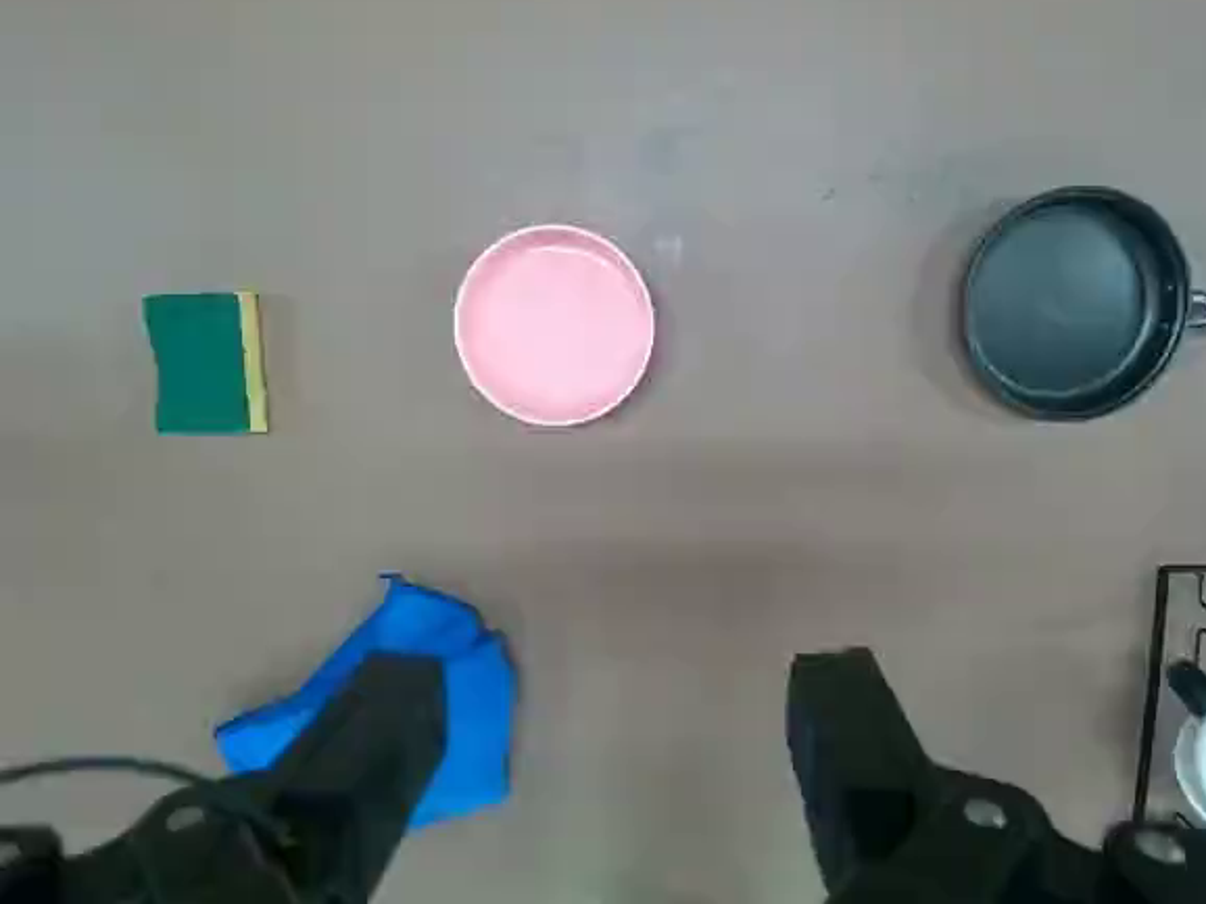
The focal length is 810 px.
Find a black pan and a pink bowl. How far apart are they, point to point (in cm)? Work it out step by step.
Black pan: at (1081, 303), depth ≈ 58.6 cm
Pink bowl: at (553, 310), depth ≈ 57.3 cm
Gap in the image plane ≈ 38.3 cm
Depth gap = 58.6 - 57.3 = 1.3 cm
Distance = √(gap in the image plane² + depth gap²) = √(38.3² + 1.3²) = 38.3 cm
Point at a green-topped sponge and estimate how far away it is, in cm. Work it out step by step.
Position in the image: (201, 335)
Edges: (199, 293), (212, 432)
Apparent size = √((212 - 199)² + (432 - 293)²) = 140 px
Real size ≈ 10.2 cm
Distance = focal length × real size / apparent size = 810 × 10.2 / 140 = 59.0 cm
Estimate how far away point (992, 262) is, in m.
0.582
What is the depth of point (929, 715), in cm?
64.1
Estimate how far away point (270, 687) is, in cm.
63.9
